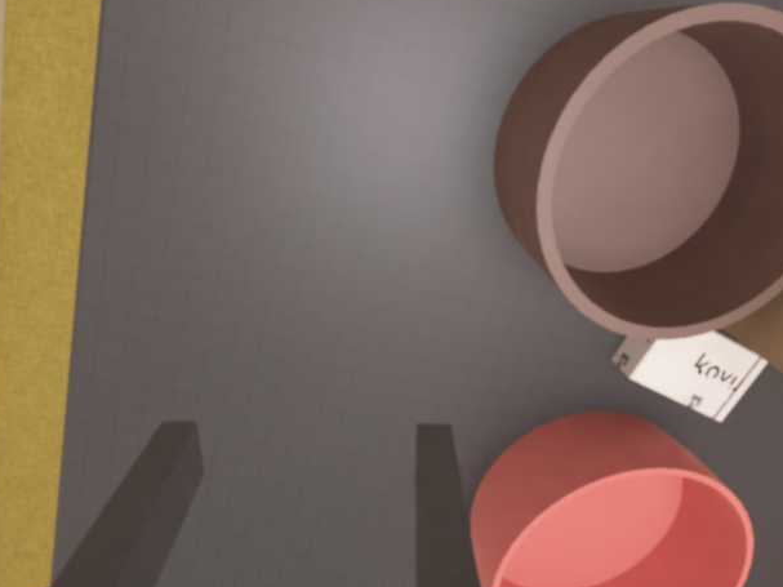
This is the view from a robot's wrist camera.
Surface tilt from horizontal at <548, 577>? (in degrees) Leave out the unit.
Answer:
0
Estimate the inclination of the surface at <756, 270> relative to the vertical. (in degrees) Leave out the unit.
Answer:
1
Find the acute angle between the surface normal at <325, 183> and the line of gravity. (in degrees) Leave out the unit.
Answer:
0
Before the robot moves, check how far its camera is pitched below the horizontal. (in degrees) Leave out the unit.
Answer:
66
